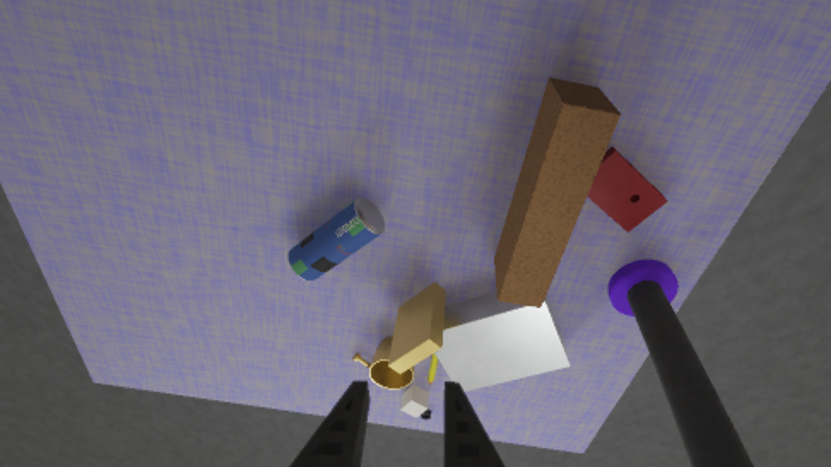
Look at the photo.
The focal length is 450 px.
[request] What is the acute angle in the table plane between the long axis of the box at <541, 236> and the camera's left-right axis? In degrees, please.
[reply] 82°.
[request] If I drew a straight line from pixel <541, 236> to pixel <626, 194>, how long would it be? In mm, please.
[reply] 136 mm.
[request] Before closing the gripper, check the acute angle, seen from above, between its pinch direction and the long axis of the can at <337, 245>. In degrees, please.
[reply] 39°.
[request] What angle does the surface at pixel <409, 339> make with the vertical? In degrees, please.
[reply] 1°.
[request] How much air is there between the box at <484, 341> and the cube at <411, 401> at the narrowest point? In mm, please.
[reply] 86 mm.
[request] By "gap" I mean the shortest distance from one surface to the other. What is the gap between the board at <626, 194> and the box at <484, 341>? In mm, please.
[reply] 128 mm.
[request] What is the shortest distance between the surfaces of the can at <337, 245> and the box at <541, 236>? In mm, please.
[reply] 153 mm.
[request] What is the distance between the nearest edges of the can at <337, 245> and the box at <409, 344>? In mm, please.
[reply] 118 mm.
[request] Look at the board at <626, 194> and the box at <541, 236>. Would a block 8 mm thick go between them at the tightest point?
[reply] Yes.
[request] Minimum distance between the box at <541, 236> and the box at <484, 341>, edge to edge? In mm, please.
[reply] 25 mm.
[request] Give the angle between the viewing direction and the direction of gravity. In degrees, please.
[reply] 32°.
